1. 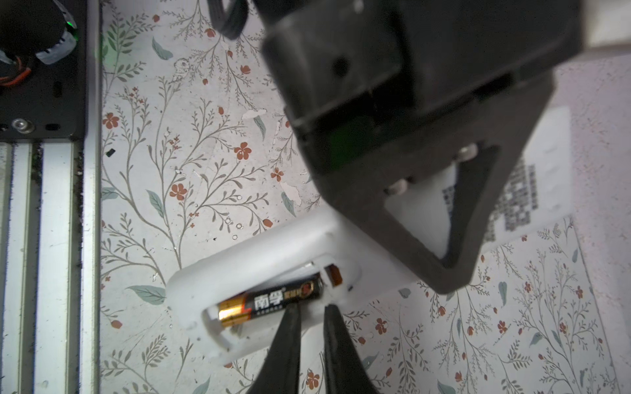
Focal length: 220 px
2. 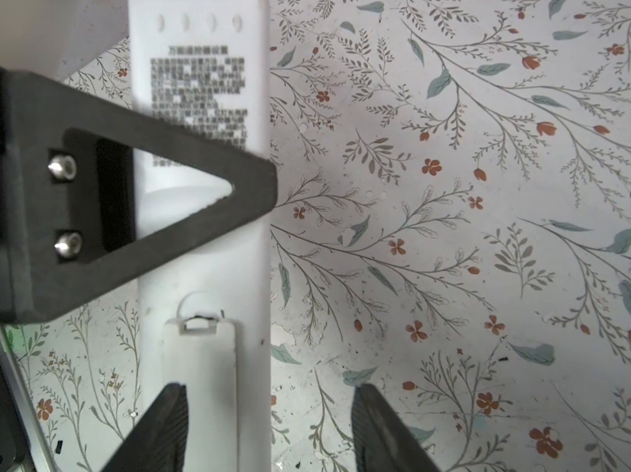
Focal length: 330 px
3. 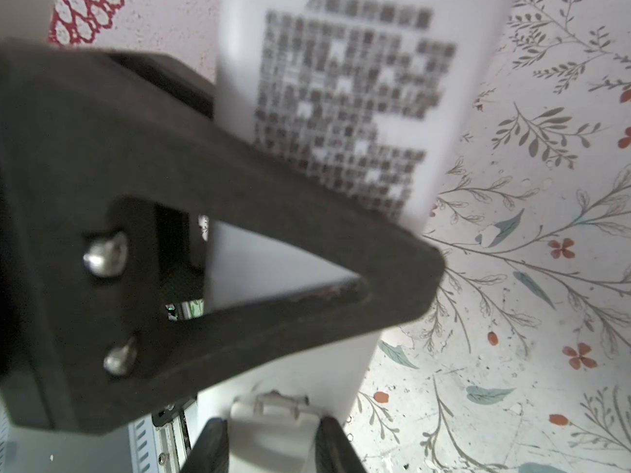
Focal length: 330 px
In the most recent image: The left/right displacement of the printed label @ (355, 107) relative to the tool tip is 0.015 m right.
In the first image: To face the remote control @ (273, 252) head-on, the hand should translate 0.015 m left and 0.026 m up.
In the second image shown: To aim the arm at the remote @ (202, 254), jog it 0.022 m left and 0.024 m up.
